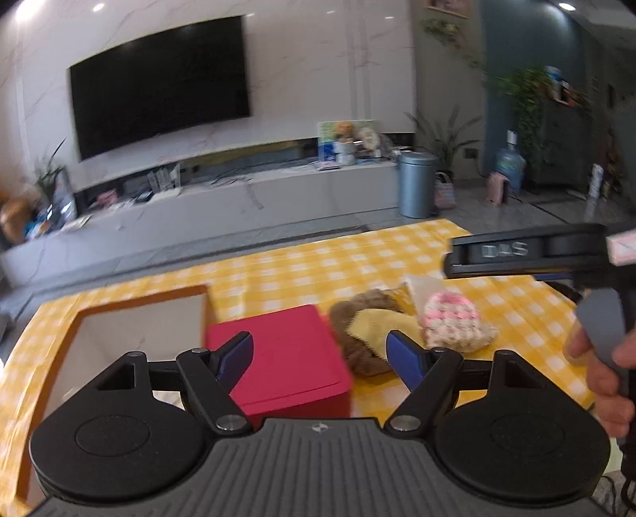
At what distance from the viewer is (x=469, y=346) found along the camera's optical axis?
13.00 inches

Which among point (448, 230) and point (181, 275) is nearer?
point (181, 275)

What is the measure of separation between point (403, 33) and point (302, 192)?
4.437 ft

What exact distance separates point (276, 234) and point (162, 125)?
0.936 metres

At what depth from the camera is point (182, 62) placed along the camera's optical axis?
1228 mm

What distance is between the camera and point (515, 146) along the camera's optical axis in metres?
1.991

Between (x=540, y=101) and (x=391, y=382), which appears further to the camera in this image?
(x=540, y=101)

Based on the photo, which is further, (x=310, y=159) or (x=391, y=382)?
(x=310, y=159)

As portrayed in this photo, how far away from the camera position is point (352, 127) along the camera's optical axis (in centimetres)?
173.7

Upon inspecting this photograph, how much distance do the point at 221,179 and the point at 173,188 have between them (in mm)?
306

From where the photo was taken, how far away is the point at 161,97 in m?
1.295

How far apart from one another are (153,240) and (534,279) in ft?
5.777

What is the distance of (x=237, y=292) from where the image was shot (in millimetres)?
494

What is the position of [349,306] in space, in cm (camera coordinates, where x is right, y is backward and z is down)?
(3.4, -34.5, 4.5)

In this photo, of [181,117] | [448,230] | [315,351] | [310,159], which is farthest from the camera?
[310,159]

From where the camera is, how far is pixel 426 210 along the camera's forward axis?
171.4cm

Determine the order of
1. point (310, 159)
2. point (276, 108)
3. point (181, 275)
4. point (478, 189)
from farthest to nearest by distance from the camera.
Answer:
point (478, 189), point (310, 159), point (276, 108), point (181, 275)

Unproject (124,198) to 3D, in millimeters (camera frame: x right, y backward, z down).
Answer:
(-1253, -1573, -437)

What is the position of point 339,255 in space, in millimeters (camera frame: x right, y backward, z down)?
(37, -586, -23)

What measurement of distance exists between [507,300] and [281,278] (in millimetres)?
394

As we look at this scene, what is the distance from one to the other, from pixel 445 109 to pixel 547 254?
7.477 feet

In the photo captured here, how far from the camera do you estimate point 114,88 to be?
1161 millimetres

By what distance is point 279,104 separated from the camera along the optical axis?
1.593 metres
